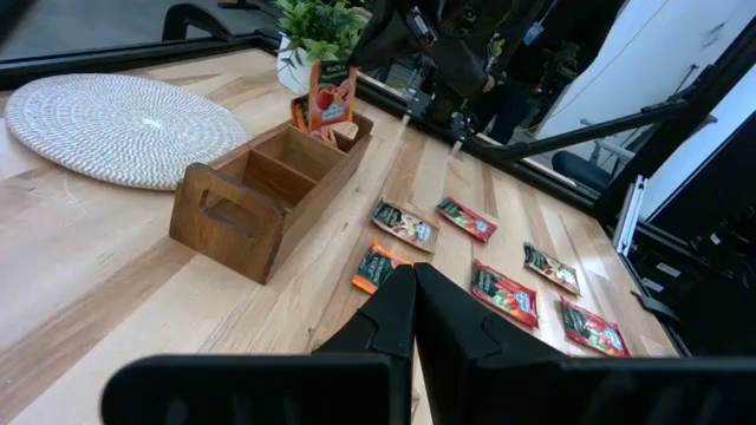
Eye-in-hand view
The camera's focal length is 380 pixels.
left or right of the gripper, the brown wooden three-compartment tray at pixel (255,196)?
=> left
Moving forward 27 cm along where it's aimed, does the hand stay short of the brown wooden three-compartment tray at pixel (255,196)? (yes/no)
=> No.
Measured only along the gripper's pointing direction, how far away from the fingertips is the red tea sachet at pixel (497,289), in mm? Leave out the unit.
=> 245
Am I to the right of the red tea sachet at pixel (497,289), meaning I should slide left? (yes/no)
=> No.
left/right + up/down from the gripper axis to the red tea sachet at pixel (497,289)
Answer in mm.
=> 109 right, 148 down
